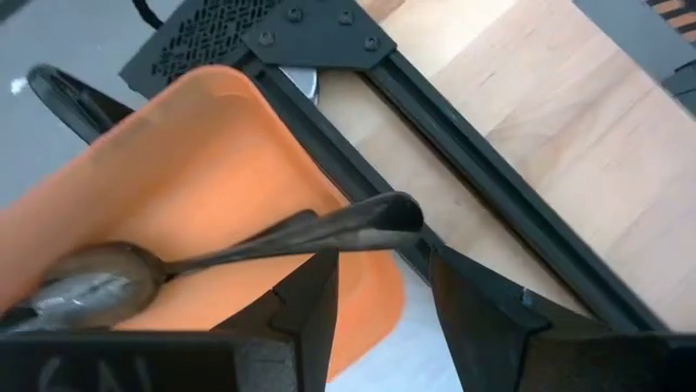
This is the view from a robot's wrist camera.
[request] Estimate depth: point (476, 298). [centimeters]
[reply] 7.5 centimeters
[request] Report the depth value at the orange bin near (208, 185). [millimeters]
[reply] 202 millimeters
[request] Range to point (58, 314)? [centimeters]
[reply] 17.3 centimeters
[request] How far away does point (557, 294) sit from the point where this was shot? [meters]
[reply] 0.200 meters
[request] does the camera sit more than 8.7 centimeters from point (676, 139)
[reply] yes
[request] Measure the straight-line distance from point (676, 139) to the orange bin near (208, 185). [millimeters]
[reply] 282 millimeters
